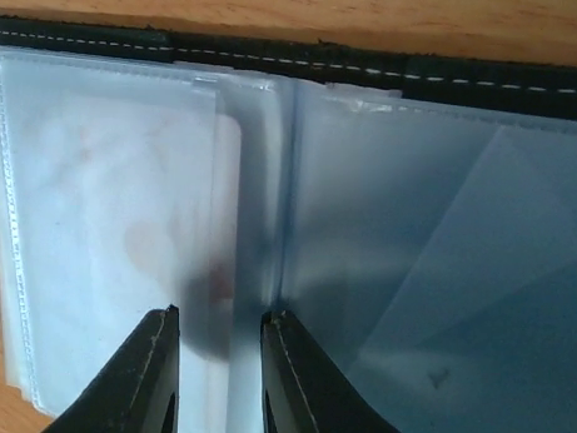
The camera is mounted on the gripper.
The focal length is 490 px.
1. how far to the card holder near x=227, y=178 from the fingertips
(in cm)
About 3.3 cm straight-line.
